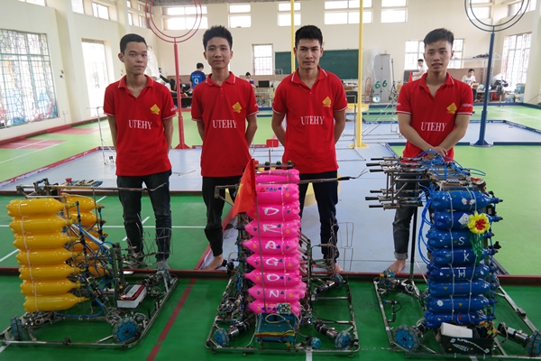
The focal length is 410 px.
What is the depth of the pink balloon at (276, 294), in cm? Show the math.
Edge pixels: (248, 292), (304, 294)
True size ≈ 31.0 cm
Size in the image = √((304 - 248)² + (294 - 292)²) = 56 px
Distance from the camera = focal length × true size / size in the image = 410 × 31.0 / 56 = 227.0 cm
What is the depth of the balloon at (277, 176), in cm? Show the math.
Edge pixels: (255, 176), (299, 176)
True size ≈ 22.1 cm
Size in the image = 299 - 255 = 44 px
Distance from the camera = focal length × true size / size in the image = 410 × 22.1 / 44 = 205.9 cm
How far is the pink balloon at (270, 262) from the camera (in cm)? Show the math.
Edge pixels: (246, 262), (300, 262)
True size ≈ 28.5 cm
Size in the image = 300 - 246 = 54 px
Distance from the camera = focal length × true size / size in the image = 410 × 28.5 / 54 = 216.4 cm
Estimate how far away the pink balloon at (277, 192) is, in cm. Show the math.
Edge pixels: (256, 193), (299, 193)
True size ≈ 21.9 cm
Size in the image = 299 - 256 = 43 px
Distance from the camera = focal length × true size / size in the image = 410 × 21.9 / 43 = 208.8 cm
